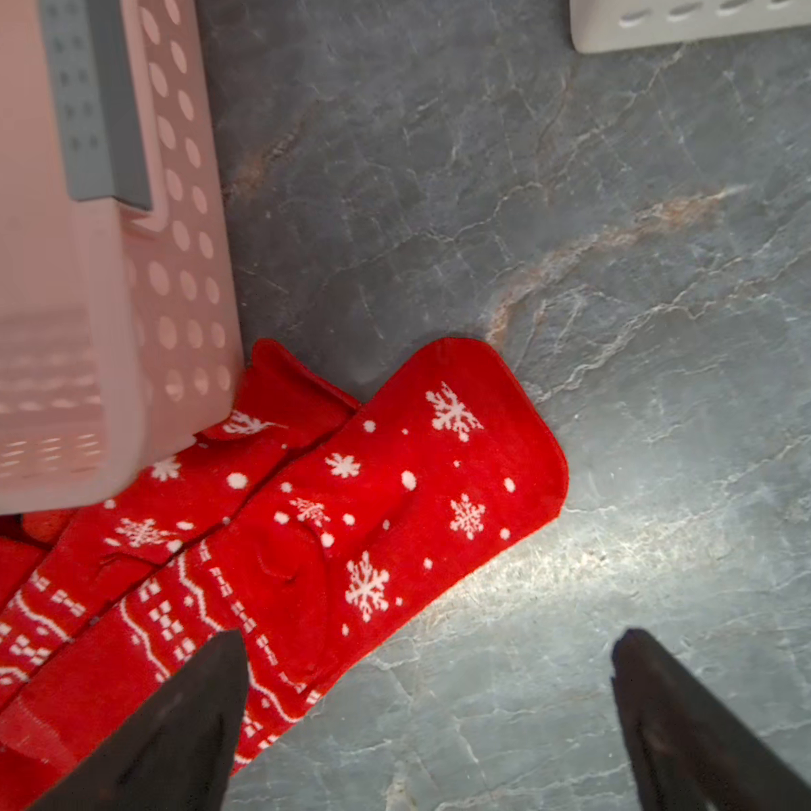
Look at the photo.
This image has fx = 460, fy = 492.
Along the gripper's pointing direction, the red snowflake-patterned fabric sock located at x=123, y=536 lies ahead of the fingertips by 0.074 meters.
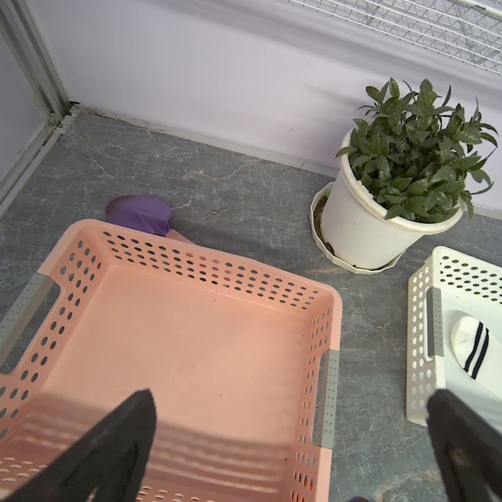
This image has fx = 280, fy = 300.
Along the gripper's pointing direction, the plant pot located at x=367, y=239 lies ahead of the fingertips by 0.269 meters.
